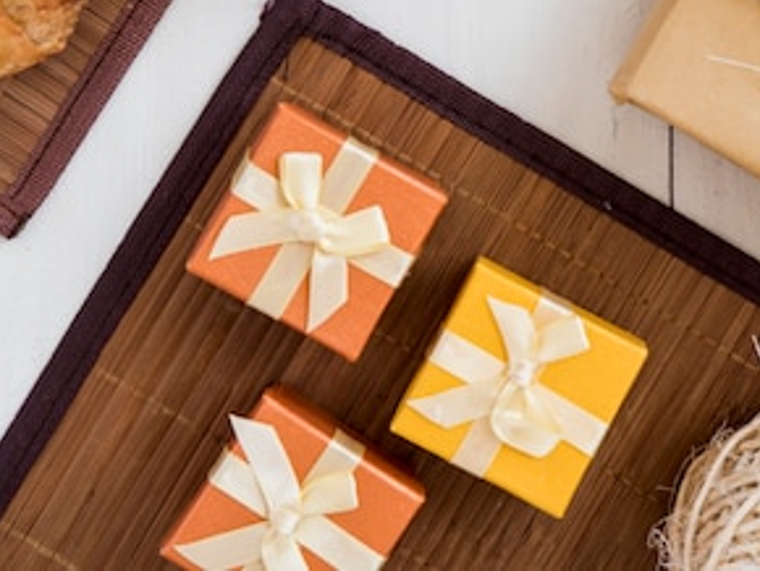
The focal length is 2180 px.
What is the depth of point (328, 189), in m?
0.581
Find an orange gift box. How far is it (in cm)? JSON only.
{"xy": [318, 229], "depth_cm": 57.5}
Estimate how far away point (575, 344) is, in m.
0.578
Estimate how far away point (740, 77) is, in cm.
56.6
